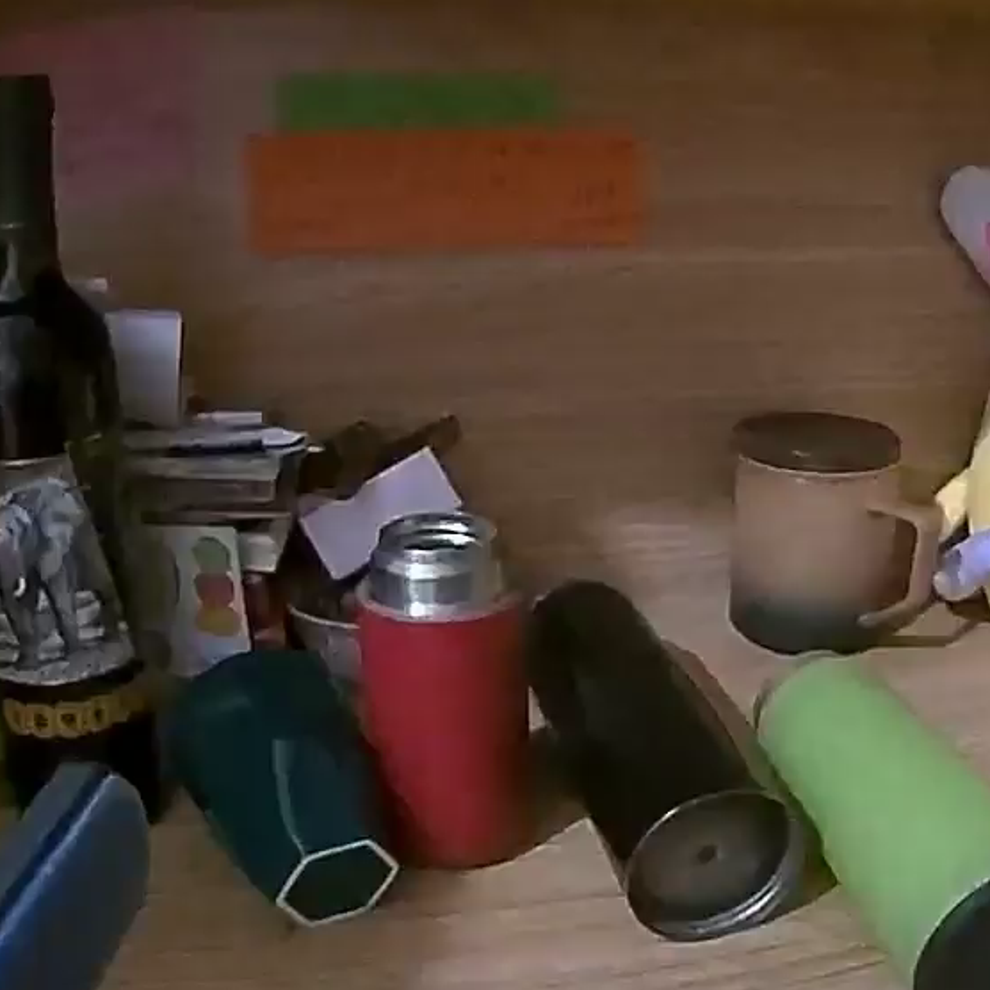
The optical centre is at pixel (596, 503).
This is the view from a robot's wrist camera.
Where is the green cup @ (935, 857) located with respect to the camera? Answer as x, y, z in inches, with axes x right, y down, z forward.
4.0, 4.6, 12.0

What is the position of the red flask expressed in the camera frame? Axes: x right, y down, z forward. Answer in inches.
-2.1, 2.1, 14.3

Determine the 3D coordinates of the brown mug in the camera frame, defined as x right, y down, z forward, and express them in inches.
4.2, 0.2, 21.2

